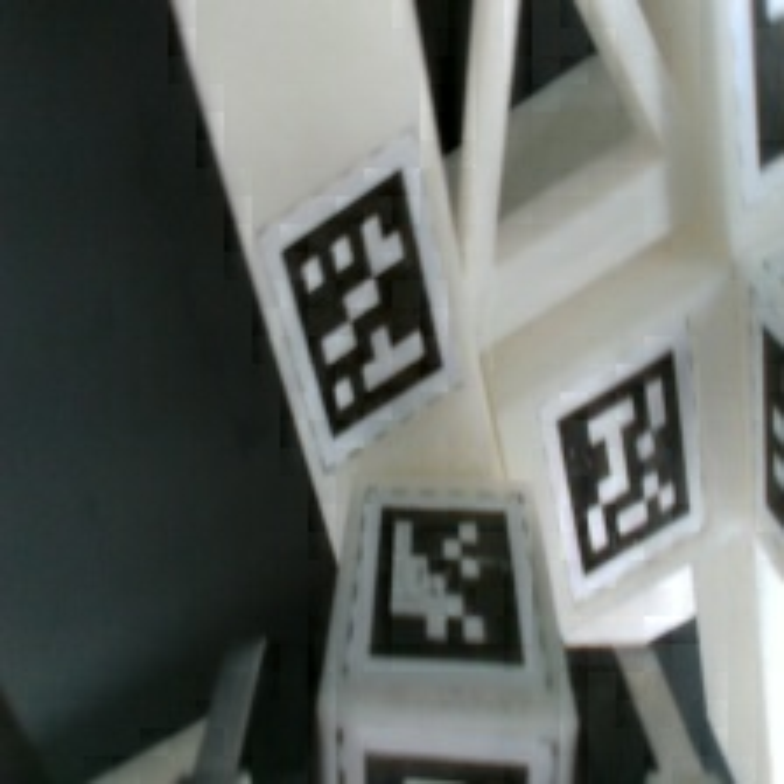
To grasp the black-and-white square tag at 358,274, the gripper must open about 2.5 centimeters.
